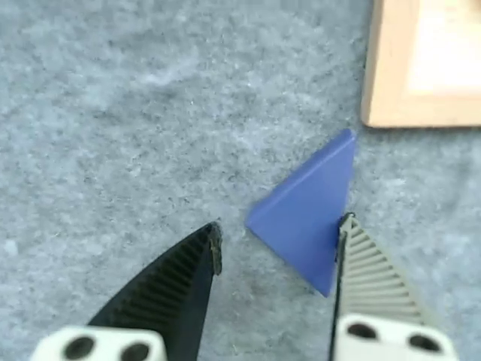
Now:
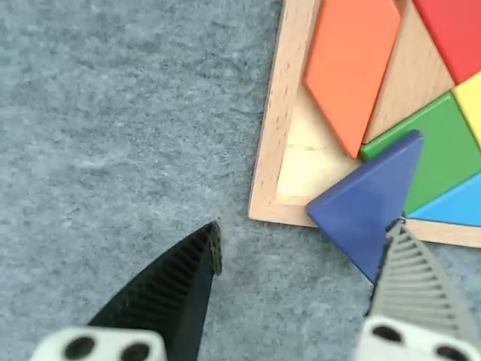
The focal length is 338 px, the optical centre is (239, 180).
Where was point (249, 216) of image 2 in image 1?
[370, 123]
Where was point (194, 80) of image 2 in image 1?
out of view
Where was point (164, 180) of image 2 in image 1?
[248, 95]
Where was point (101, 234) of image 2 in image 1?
[176, 181]
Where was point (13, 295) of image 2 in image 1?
[83, 270]
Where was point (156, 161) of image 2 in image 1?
[236, 70]
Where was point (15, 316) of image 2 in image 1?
[89, 295]
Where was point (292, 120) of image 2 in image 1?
out of view
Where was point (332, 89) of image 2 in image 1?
out of view
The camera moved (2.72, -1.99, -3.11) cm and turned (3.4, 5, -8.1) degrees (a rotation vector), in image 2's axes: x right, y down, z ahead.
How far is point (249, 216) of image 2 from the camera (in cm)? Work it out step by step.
In image 1: (370, 123)
Lens distortion: small
Corrected for the turn = (370, 123) rotated by (-3.4, -5, 8.1) degrees = (341, 161)
Shift in x = 341 - 249 = 92 px
Pixels from centre = 341 - 239 = 102 px
Depth = (focal length × move right - pixels from centre × move ahead) / shift = (338 × 2.72 - 102 × (-3.11)) / 92 = (919.36 - (-317.22)) / 92 = 1236.58 / 92 = 13.4 cm
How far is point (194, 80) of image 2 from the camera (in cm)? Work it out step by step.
In image 1: out of view, so can't triangulate
Estimated depth ≈ 12.4 cm
